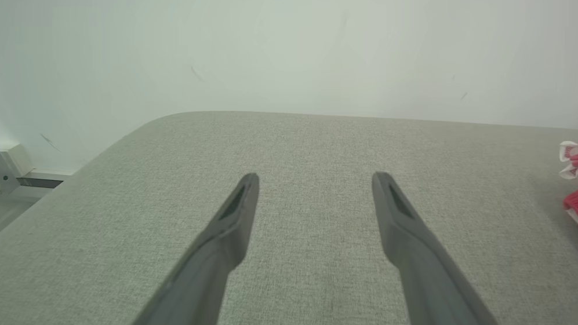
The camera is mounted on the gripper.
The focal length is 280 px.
Question: Using depth, how far is point <465, 215> from point <116, 116>? In inches, please.
Answer: 30.7

Question: what depth is point <360, 185> at
In inches, please.
Answer: 11.2

Question: what is distance of point <567, 24> to the camera
In inches, please.
Answer: 19.3

Question: Tell me which of point <553, 189> and point <52, 73> sits nearer to the lens.
Answer: point <553, 189>

